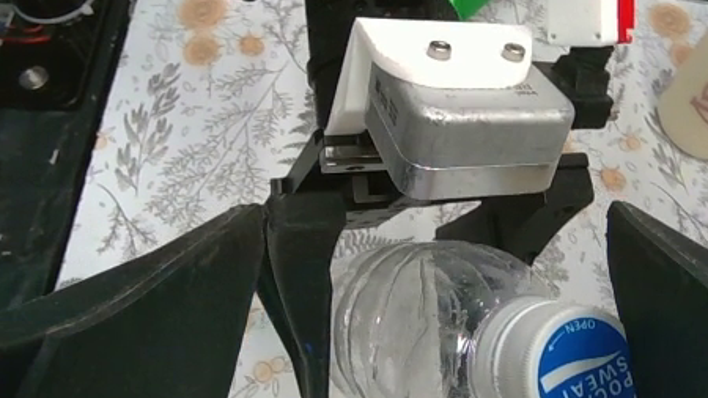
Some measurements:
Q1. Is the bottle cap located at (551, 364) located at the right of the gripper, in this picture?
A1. Yep

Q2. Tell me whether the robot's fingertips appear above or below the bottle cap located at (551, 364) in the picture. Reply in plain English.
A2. In the picture, the robot's fingertips are above the bottle cap located at (551, 364).

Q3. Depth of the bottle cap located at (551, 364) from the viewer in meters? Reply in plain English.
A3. The camera is separated from the bottle cap located at (551, 364) by 0.123 metres.

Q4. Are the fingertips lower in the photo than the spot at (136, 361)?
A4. Nope.

